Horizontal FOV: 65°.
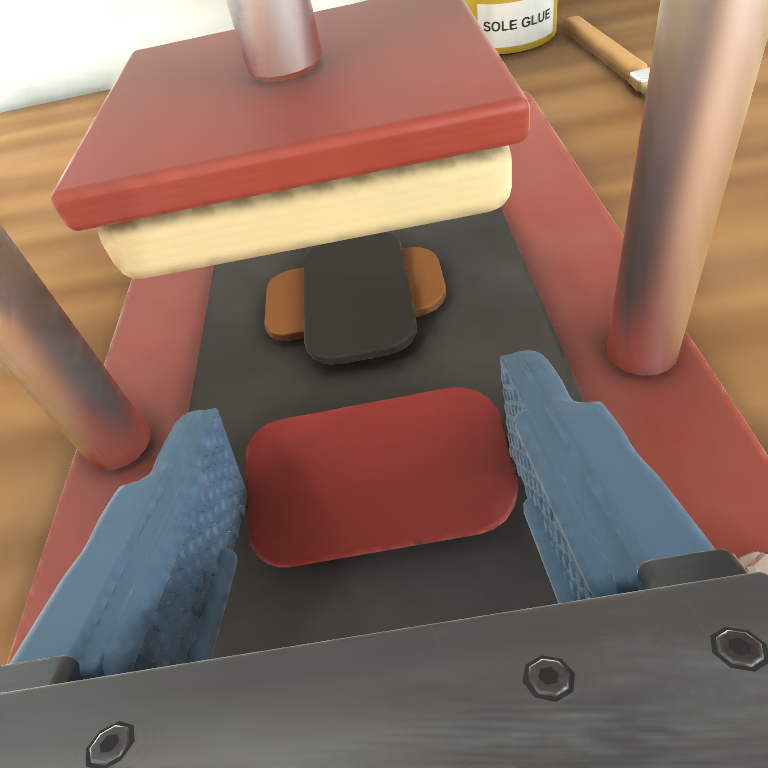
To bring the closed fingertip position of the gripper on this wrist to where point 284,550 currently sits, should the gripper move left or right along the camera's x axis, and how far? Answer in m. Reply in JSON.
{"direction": "left", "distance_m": 0.021}

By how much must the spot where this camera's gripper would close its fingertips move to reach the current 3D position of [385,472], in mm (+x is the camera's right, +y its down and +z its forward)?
(5, 11, 2)

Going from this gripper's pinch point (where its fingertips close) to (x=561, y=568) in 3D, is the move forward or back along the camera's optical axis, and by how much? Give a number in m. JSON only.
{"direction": "back", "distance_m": 0.042}

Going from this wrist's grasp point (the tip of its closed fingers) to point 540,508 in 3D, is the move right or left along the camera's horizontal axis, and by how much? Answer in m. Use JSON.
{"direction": "right", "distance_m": 0.036}

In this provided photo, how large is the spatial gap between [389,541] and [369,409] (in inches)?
1.42

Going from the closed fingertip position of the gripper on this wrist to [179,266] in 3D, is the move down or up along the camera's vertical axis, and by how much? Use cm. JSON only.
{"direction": "up", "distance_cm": 3.5}

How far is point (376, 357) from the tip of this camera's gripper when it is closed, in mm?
54

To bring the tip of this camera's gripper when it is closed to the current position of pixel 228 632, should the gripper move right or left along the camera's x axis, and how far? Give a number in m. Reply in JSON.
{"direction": "left", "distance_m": 0.035}

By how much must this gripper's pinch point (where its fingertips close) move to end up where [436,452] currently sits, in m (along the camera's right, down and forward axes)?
(0.018, 0.006, 0.003)

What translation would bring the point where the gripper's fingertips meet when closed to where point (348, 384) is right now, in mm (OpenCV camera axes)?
(-8, -11, 50)

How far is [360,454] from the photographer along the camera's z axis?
158 millimetres

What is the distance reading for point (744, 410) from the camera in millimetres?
201

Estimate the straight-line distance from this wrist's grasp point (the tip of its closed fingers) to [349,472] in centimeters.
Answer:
1.3

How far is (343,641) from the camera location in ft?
0.213

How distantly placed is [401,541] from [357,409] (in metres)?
0.038

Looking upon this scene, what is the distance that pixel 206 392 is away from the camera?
0.211m

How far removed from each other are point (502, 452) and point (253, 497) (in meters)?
0.066

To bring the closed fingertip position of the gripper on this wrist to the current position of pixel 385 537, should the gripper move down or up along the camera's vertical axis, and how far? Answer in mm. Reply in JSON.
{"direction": "down", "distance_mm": 26}

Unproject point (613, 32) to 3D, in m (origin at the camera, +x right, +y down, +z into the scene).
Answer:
(0.166, -0.254, 0.431)

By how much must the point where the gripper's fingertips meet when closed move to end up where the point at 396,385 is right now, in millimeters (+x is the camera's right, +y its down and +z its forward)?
(8, -11, 46)
